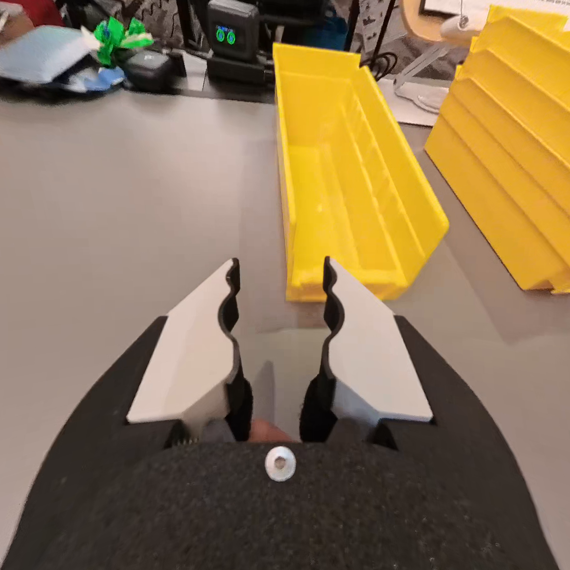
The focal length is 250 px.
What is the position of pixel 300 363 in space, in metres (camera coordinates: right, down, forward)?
(0.013, 0.066, 0.210)

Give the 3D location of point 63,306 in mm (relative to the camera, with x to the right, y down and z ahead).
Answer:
(-186, 18, 212)

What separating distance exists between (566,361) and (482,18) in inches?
16.20

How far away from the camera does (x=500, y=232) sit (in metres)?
0.292

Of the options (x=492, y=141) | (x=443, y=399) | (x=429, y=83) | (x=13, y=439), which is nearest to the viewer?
(x=443, y=399)

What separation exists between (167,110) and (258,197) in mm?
228

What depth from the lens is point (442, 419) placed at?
0.200ft

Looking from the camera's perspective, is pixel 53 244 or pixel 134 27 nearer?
pixel 53 244

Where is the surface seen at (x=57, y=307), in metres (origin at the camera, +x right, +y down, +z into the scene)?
(-0.190, 0.019, 0.211)

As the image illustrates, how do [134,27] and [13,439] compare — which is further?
[134,27]

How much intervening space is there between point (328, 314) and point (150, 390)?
0.071 meters

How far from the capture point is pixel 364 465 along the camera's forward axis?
49 mm

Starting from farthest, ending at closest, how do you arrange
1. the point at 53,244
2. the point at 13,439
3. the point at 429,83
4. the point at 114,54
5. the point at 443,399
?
the point at 429,83, the point at 114,54, the point at 53,244, the point at 13,439, the point at 443,399

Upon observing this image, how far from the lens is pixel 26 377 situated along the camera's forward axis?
0.598ft

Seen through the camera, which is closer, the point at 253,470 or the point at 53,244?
the point at 253,470

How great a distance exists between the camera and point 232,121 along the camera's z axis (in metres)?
0.389

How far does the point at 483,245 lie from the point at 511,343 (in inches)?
4.91

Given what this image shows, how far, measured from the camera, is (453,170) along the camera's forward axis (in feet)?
1.153

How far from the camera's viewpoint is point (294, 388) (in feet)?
0.652

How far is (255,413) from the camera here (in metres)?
0.187

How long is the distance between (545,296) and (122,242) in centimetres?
44.8

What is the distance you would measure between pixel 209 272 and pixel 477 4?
46.2cm

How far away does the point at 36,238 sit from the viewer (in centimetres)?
24.4
